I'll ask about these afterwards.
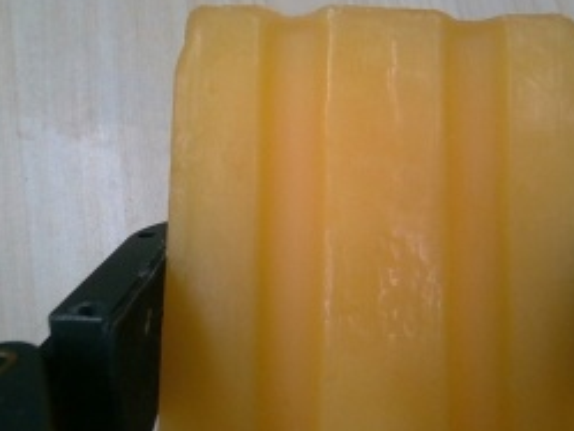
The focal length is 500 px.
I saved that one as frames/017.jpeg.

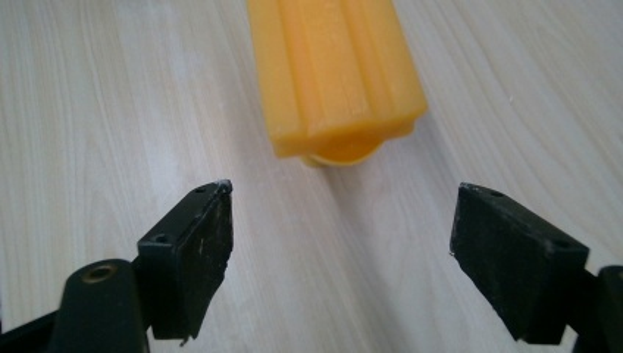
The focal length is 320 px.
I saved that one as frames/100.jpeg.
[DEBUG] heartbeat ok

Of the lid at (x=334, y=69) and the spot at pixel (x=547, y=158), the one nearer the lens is the lid at (x=334, y=69).
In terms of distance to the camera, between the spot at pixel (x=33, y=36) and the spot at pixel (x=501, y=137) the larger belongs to the spot at pixel (x=33, y=36).
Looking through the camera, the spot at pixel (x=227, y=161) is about 8.9 inches away.
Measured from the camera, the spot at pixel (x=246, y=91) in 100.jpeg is 9.5 inches away.
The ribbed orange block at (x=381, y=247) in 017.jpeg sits 2.9 inches from the camera.
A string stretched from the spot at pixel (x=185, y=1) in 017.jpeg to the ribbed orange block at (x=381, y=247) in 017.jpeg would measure 8.5 inches.
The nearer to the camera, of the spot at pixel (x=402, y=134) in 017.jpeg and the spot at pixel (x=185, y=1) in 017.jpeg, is the spot at pixel (x=402, y=134) in 017.jpeg.
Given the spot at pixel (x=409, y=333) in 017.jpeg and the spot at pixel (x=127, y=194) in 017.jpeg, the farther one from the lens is the spot at pixel (x=127, y=194) in 017.jpeg.
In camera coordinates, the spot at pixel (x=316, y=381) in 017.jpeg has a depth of 2.9 inches.
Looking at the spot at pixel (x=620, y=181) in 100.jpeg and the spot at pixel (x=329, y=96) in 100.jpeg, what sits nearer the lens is the spot at pixel (x=329, y=96) in 100.jpeg.
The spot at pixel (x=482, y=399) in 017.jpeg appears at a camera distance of 2.8 inches.
